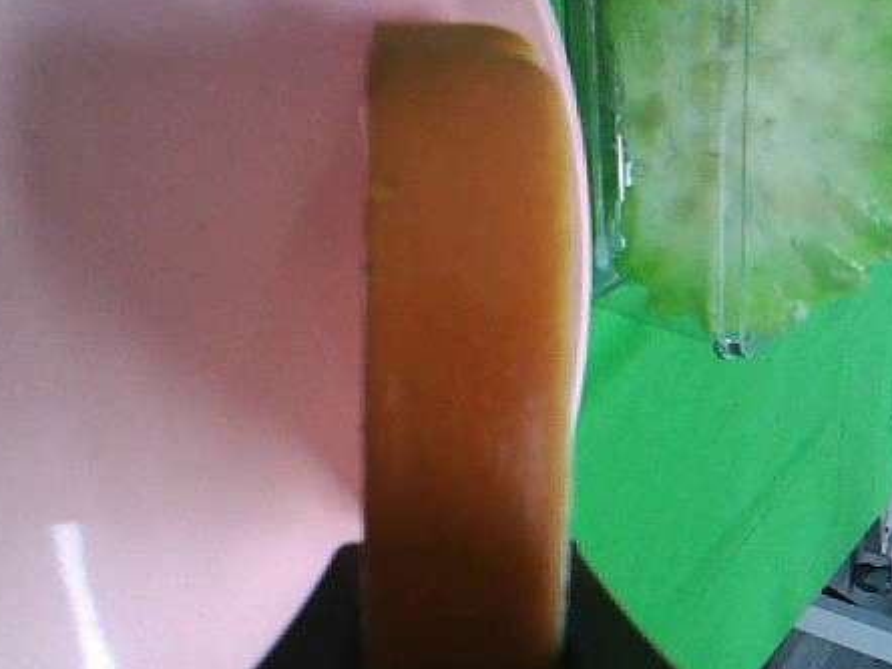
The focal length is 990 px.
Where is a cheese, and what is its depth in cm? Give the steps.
Position in the image: (473, 250)
Endpoints: (366, 449), (571, 452)
Size in the image = √((571 - 366)² + (452 - 449)²) = 205 px
Physical size ≈ 1.8 cm
Depth = focal length × physical size / size in the image = 990 × 1.8 / 205 = 8.7 cm
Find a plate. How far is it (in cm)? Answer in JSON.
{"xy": [87, 149], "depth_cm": 15.5}
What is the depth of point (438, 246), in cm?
8.2
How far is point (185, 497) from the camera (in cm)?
18.3
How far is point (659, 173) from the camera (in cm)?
26.5
